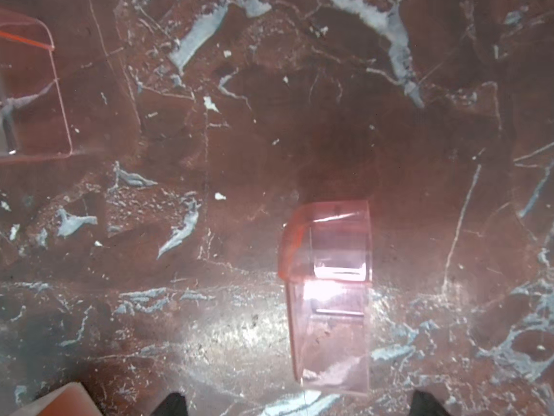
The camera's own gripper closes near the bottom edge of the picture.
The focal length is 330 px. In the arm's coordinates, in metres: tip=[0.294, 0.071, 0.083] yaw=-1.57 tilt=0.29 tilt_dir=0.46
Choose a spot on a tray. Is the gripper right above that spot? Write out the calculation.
Tray: at (330, 299)
Where the gripper would land: (317, 299)
Offset right in the image: about 0.007 m
Offset up in the image: about 0.000 m
Image right, in the arm's axes = (cos(yaw), sin(yaw)) = (cos(-1.57), sin(-1.57)) = (0.001, -1.000)
Image up, in the arm's axes = (-sin(yaw), cos(yaw)) = (1.000, 0.001)
Move = offset right * image right + offset up * image up = 0.007 * (0.001, -1.000) + 0.000 * (1.000, 0.001) = (0.000, -0.007) m
New position = tip + move = (0.294, 0.071) + (0.000, -0.007) = (0.294, 0.064) m
Distance to move = sqrt(0.000^2 + (-0.007)^2) = 0.007 m
Lined up (within 0.02 m)? 0.007 < 0.02, so yes
